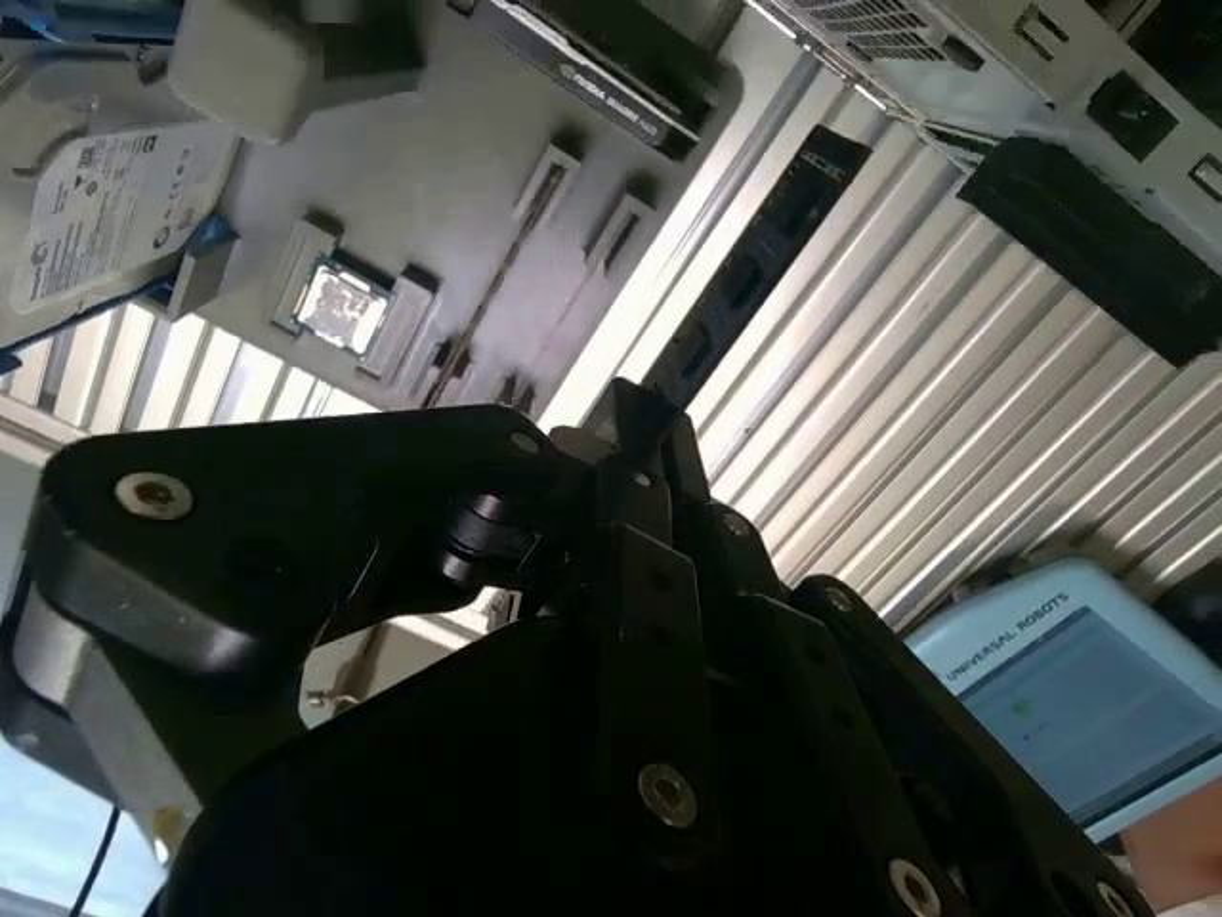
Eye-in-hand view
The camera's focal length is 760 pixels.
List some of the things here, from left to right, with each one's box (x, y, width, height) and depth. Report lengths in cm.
- gray fixture plate: [202, 0, 539, 411]; 32.0 cm
- silver CPU chip: [294, 262, 96, 95]; 33.7 cm

